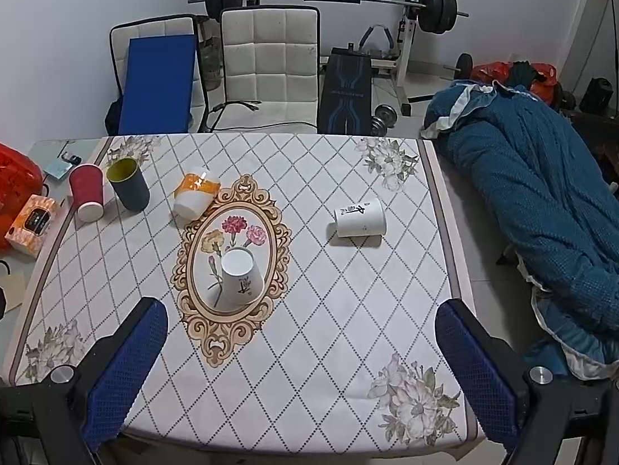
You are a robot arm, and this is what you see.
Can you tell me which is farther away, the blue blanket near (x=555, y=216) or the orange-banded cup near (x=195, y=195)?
the blue blanket
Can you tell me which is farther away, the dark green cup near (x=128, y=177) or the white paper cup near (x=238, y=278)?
the dark green cup
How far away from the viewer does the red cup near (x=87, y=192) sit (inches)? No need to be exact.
approximately 28 in
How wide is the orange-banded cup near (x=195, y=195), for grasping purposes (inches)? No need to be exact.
approximately 3 in
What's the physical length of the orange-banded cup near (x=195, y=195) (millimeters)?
approximately 117 mm
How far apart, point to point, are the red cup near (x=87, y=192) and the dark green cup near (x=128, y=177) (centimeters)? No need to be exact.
approximately 15 cm
